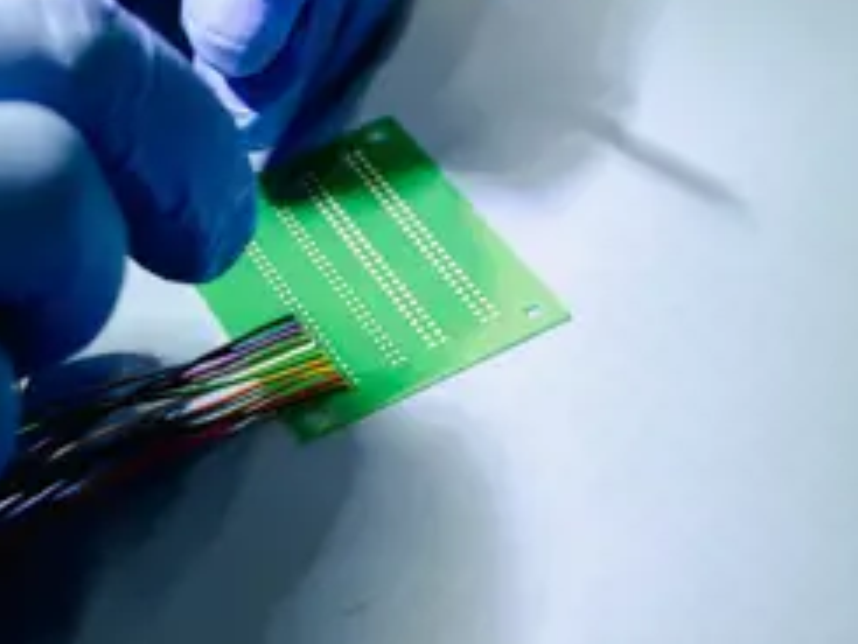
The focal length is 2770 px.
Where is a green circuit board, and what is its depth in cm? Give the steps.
Position in the image: (379, 274)
Opposite edges: (257, 229), (555, 327)
Size in the image = √((555 - 257)² + (327 - 229)²) = 314 px
Physical size ≈ 5.5 cm
Distance from the camera = focal length · physical size / size in the image = 2770 · 5.5 / 314 = 48.5 cm
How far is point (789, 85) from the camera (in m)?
0.51
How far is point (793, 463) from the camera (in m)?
0.45
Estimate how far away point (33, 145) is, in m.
0.41
